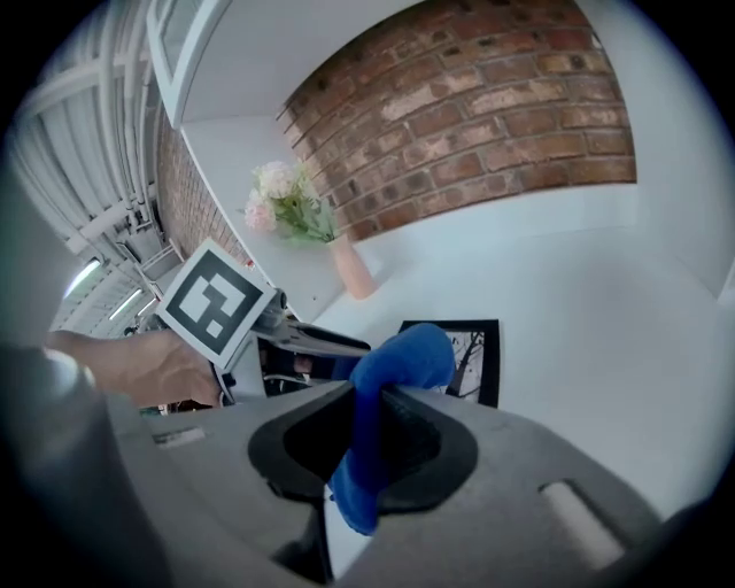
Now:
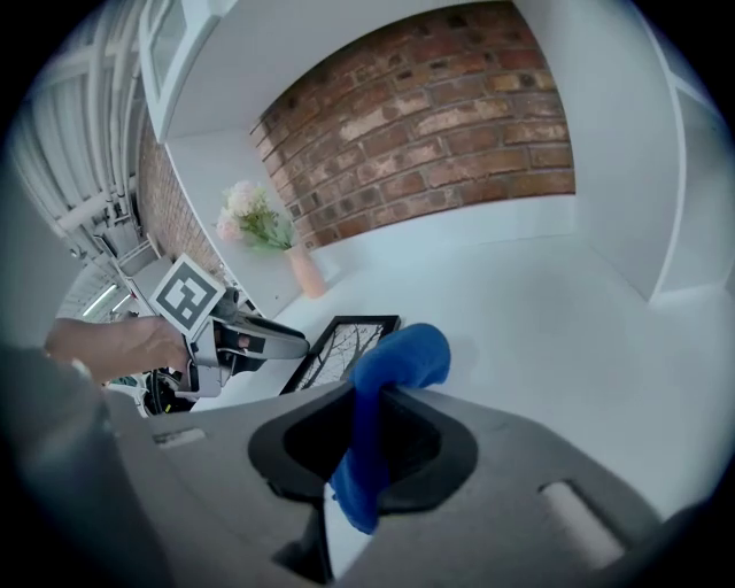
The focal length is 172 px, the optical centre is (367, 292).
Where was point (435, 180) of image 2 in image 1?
[494, 163]
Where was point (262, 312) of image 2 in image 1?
[297, 316]
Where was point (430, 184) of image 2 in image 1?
[488, 167]
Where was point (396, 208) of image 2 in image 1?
[449, 194]
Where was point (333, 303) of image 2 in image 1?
[386, 305]
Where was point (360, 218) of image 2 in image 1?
[405, 207]
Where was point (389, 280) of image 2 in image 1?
[456, 277]
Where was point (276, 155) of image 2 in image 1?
[305, 142]
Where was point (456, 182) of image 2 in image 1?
[516, 165]
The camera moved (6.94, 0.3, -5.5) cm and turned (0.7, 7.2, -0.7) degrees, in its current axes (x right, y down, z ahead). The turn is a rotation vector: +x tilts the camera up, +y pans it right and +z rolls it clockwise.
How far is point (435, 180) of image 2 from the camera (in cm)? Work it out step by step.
In image 1: (494, 163)
Lens distortion: too large to triangulate
Estimated depth ≈ 35.1 cm
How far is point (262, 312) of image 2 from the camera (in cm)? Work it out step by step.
In image 1: (297, 316)
Lens distortion: too large to triangulate
Estimated depth ≈ 38.7 cm
